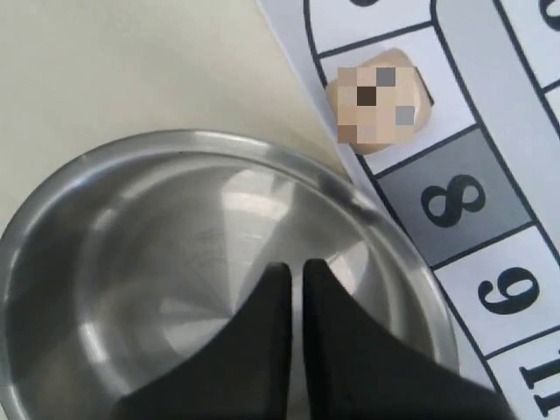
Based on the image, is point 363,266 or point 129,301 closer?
point 363,266

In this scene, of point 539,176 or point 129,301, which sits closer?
point 539,176

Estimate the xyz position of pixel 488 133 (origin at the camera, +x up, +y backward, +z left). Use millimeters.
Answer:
(23, -170, -82)

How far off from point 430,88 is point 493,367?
12.3 cm

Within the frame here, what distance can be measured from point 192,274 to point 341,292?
119mm

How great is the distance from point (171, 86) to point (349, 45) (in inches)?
2.97

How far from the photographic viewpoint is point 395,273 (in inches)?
6.70

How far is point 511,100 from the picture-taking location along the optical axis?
166 mm

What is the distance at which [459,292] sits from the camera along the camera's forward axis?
7.28 inches

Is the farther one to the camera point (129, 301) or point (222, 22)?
point (129, 301)

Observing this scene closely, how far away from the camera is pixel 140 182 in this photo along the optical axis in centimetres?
18.4

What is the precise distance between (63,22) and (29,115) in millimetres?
44

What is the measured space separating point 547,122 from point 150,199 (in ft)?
0.54

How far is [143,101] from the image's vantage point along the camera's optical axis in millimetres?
187

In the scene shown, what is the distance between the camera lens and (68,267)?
0.20 metres

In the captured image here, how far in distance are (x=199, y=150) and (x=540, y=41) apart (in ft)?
0.43

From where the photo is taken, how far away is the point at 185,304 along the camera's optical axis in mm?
203

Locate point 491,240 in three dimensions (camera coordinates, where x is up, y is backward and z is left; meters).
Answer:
(-0.020, -0.178, -0.087)

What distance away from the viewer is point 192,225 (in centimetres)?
19.4

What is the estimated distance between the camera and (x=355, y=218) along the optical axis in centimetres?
14.3

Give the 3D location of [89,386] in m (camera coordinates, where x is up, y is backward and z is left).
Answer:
(-0.092, -0.207, 0.090)

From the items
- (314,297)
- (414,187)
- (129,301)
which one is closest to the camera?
(314,297)

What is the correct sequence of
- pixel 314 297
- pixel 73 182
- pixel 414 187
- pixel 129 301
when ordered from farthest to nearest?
pixel 129 301, pixel 414 187, pixel 73 182, pixel 314 297
